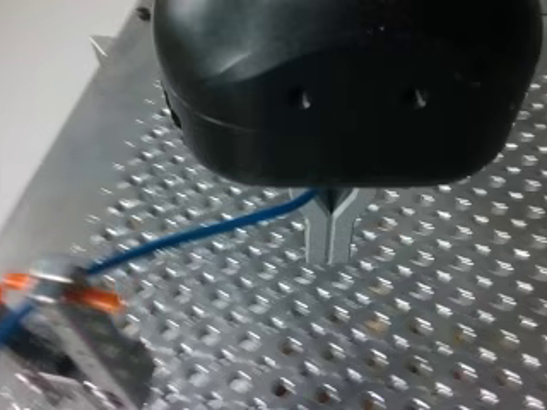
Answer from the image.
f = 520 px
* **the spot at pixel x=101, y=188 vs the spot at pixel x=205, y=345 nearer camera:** the spot at pixel x=205, y=345
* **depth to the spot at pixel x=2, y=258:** 28.2 centimetres
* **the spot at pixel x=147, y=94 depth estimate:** 36.0 centimetres
